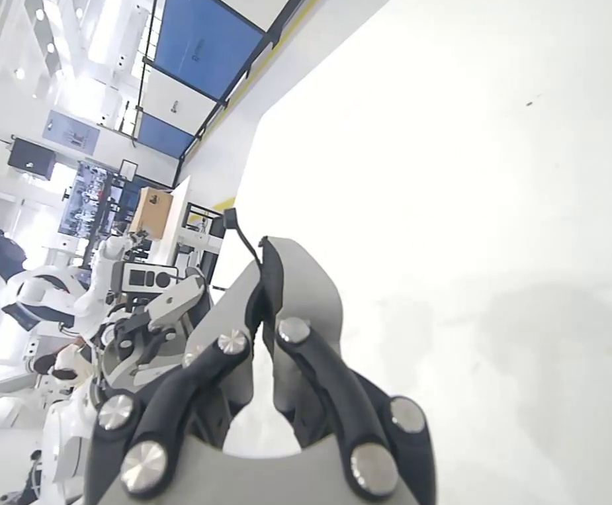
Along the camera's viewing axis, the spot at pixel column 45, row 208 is 420 cm out.
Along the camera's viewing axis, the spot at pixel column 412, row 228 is 26 cm out.
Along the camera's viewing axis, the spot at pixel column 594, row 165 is 18 cm out.
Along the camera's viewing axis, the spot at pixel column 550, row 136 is 20 cm out.
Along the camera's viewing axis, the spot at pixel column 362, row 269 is 30 cm out.
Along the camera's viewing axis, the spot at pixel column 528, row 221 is 20 cm out.
